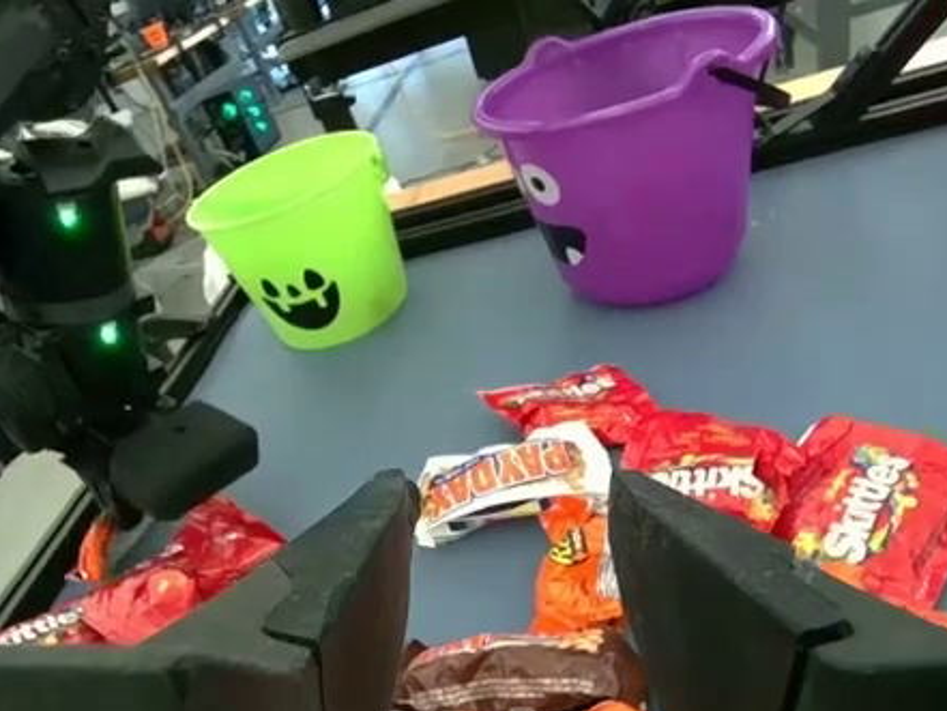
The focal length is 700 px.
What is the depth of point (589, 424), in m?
0.339
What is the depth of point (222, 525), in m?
0.364
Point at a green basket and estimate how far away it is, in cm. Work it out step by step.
Location: (293, 215)
Opposite edges: (239, 282), (387, 208)
Size in the image = √((387 - 239)² + (282 - 208)²) = 165 px
Actual size ≈ 11.5 cm
Depth = focal length · actual size / size in the image = 700 · 11.5 / 165 = 48.8 cm
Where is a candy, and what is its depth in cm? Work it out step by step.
Location: (598, 398)
Opposite edges: (488, 404), (653, 404)
Size in the image = 653 - 488 = 165 px
Actual size ≈ 8.4 cm
Depth = focal length · actual size / size in the image = 700 · 8.4 / 165 = 35.6 cm
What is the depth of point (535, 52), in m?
0.452
